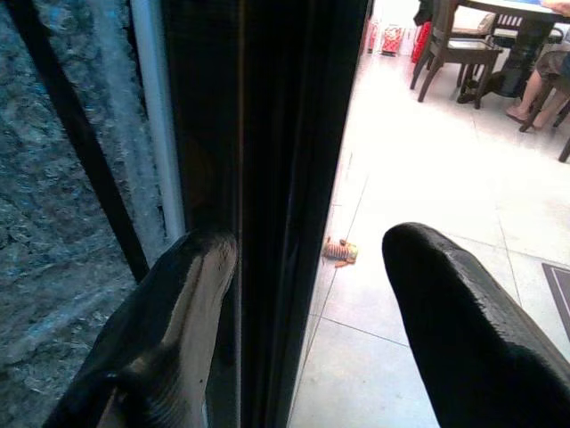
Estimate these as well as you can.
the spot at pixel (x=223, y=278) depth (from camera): 0.093 meters
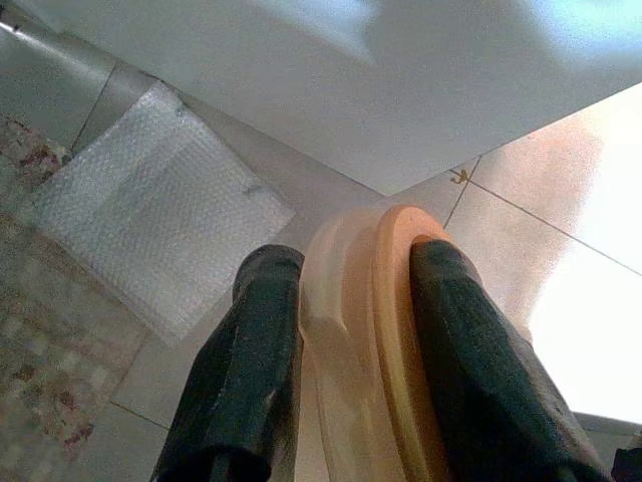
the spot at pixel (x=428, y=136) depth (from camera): 0.309 meters
